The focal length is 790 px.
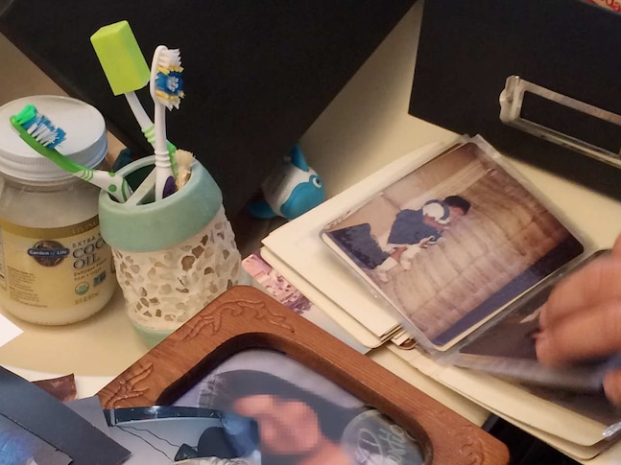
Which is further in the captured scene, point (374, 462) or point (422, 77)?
point (422, 77)

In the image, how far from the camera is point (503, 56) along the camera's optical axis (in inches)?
23.8

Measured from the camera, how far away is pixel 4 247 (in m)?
0.57

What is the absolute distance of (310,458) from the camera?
0.42m

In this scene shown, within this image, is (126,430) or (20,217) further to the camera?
(20,217)

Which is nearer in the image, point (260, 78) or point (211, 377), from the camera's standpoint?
point (211, 377)

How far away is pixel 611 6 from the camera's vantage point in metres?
0.59

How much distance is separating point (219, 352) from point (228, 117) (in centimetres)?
22

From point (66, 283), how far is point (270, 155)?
0.19m

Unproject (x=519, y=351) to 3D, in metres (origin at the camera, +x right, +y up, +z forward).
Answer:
(0.14, -0.08, 0.51)

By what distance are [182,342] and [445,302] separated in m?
0.19

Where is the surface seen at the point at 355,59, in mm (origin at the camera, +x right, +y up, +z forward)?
(39, 148, 675)

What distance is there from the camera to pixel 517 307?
548mm

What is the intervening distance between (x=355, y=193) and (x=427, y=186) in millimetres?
58

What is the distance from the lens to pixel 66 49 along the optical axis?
54 centimetres

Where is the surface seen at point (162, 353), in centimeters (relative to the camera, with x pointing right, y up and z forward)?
(-8, -7, 46)

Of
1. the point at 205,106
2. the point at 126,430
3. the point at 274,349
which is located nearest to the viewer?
the point at 126,430

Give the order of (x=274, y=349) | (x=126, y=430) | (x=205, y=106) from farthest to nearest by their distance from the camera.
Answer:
(x=205, y=106) → (x=274, y=349) → (x=126, y=430)

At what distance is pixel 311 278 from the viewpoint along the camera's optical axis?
570 millimetres

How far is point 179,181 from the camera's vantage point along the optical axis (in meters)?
0.53

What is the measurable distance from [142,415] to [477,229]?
0.30 meters

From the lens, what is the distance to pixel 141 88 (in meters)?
0.54

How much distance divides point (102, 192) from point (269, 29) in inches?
7.4
